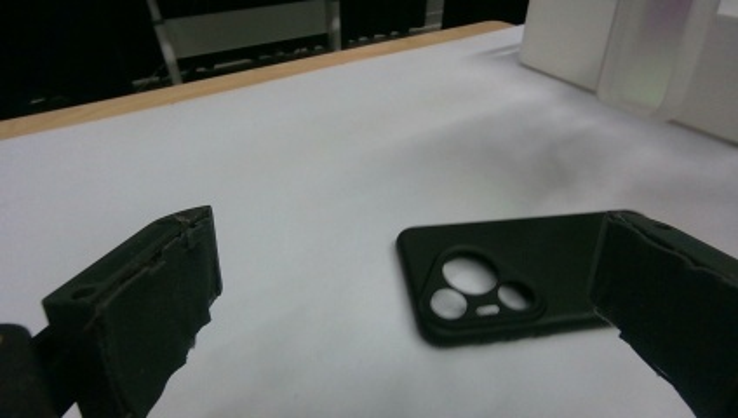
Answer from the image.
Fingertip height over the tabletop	9 cm
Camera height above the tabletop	17 cm
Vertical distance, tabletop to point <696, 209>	0 cm
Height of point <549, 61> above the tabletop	2 cm
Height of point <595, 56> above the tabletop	4 cm
